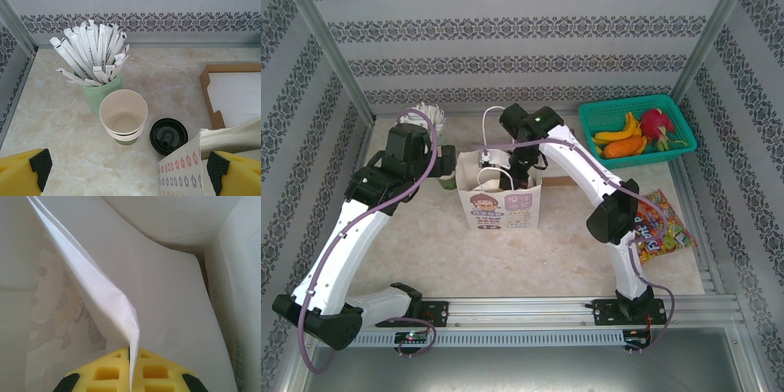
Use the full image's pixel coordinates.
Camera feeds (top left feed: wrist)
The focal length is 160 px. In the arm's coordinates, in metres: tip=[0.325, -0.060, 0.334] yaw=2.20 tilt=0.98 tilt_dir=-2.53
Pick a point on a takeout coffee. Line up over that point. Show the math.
Takeout coffee: pixel (168, 136)
Where the gripper would land: (126, 183)
Offset right in the picture ~ 0.105 m
Offset up in the picture ~ 0.105 m
Picture right, in the arm's axes = (cos(yaw), sin(yaw)) = (cos(2.20), sin(2.20)) = (-0.589, 0.808)
Picture up, in the arm's axes = (-sin(yaw), cos(yaw)) = (-0.808, -0.589)
Move = offset right * picture right + offset up * picture up = 0.105 * (-0.589, 0.808) + 0.105 * (-0.808, -0.589) = (-0.147, 0.023) m
Goal = tip + move = (0.325, -0.060) + (-0.147, 0.023) = (0.178, -0.037) m
Distance to move = sqrt((-0.147)**2 + 0.023**2) = 0.149 m
Lined up already (within 0.02 m)? 0.149 >= 0.02, so no
